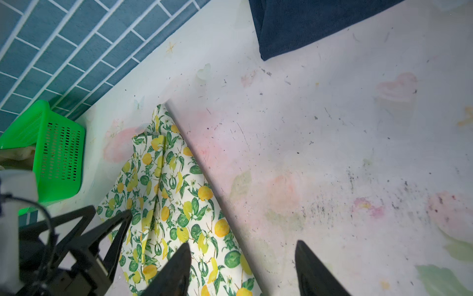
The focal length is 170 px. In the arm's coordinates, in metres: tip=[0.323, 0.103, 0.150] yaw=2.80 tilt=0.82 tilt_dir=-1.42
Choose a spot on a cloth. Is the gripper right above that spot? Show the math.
Cloth: at (161, 187)
Going straight down, the gripper lands at: (288, 218)
Error right in the picture ≈ -0.224 m
Error up in the picture ≈ 0.039 m
Picture right, in the arm's axes = (cos(yaw), sin(yaw)) = (cos(2.80), sin(2.80)) = (-0.942, 0.335)
Picture up, in the arm's axes = (-sin(yaw), cos(yaw)) = (-0.335, -0.942)
Move = error right · picture right + error up · picture up = -0.224 · (-0.942, 0.335) + 0.039 · (-0.335, -0.942) = (0.198, -0.112) m
Target = tip + move = (0.323, 0.103) + (0.198, -0.112) = (0.521, -0.009) m
Distance to move = √(0.198² + (-0.112)²) = 0.227 m
Lined up (within 0.02 m)? 0.227 ≥ 0.02, so no
